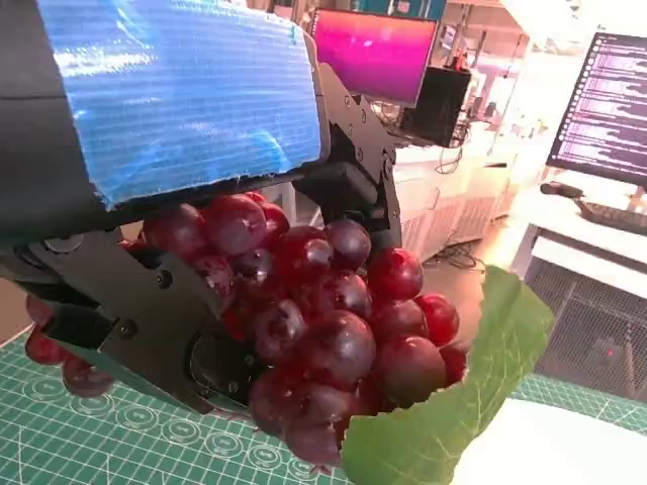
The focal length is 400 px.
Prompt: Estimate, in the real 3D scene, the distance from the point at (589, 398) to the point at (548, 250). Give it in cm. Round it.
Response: approximately 82 centimetres

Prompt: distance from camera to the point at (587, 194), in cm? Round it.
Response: approximately 139 centimetres

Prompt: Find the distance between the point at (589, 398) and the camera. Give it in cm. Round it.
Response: approximately 40 centimetres

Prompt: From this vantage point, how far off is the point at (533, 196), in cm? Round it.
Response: approximately 124 centimetres

